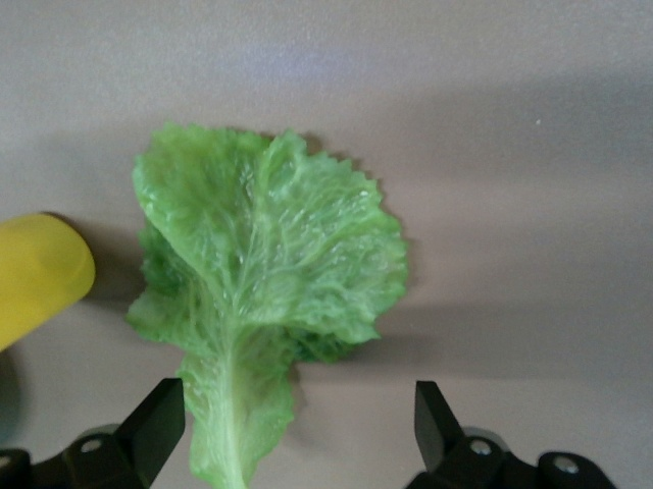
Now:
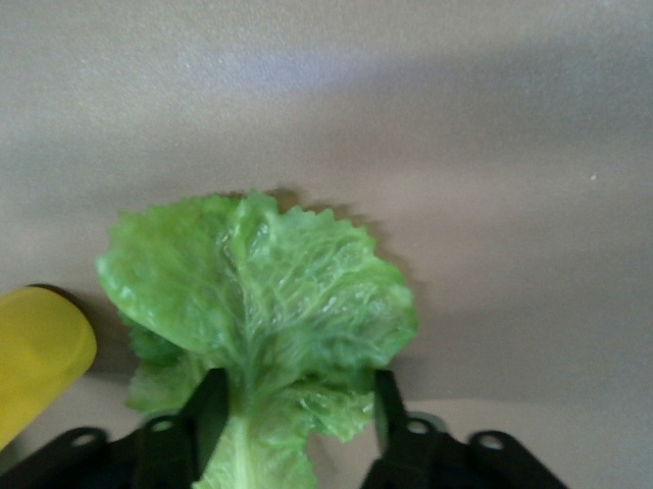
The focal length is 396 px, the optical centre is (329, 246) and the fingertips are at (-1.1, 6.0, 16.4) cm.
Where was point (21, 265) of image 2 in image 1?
[31, 194]
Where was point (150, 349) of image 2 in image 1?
[157, 276]
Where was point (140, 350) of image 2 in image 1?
[148, 275]
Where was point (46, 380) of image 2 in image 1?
[48, 291]
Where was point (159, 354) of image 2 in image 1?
[164, 281]
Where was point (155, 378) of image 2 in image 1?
[156, 305]
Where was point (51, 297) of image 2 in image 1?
[58, 224]
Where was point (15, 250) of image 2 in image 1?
[28, 179]
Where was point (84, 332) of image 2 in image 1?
[85, 258]
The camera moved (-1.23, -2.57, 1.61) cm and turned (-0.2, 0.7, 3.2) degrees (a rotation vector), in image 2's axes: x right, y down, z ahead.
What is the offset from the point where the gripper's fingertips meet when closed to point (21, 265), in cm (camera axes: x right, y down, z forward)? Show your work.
Same point in image 1: (31, 194)
Lens distortion: small
Without the rotation = (31, 194) rotated by (0.2, -0.7, -3.2) degrees = (21, 209)
Parallax in y = 209 - 265 = -56 px
Pixels from centre = 209 - 246 = -37 px
Depth = (focal length * move down - pixels from centre * move ahead) / parallax = (396 * (-2.57) - (-37) * 1.61) / (-56) = (-1017.72 - (-59.57)) / (-56) = -958.15 / (-56) = 17.1 cm
Right of the camera = (x - centre x) * depth / focal length = (21 - 329) * 17.1 / 396 = -13.3 cm
Down from the camera = (y - centre y) * depth / focal length = (265 - 246) * 17.1 / 396 = 0.8 cm
Offset = (right, down, depth) - fingertips = (-13.3, 0.8, 17.1) - (-1.1, 6.0, 16.4) = (-12.2, -5.2, 0.7) cm
Between the fingers? no
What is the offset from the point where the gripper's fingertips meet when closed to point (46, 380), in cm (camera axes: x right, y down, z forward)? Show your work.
Same point in image 1: (48, 291)
Lens distortion: small
Without the rotation = (48, 291) rotated by (0.2, -0.7, -3.2) degrees = (44, 306)
Parallax in y = 306 - 380 = -74 px
Pixels from centre = 306 - 246 = 60 px
Depth = (focal length * move down - pixels from centre * move ahead) / parallax = (396 * (-2.57) - 60 * 1.61) / (-74) = (-1017.72 - 96.6) / (-74) = -1114.32 / (-74) = 15.1 cm
Right of the camera = (x - centre x) * depth / focal length = (46 - 329) * 15.1 / 396 = -10.8 cm
Down from the camera = (y - centre y) * depth / focal length = (380 - 246) * 15.1 / 396 = 5.1 cm
Offset = (right, down, depth) - fingertips = (-10.8, 5.1, 15.1) - (-1.1, 6.0, 16.4) = (-9.7, -0.9, -1.3) cm
Between the fingers? no
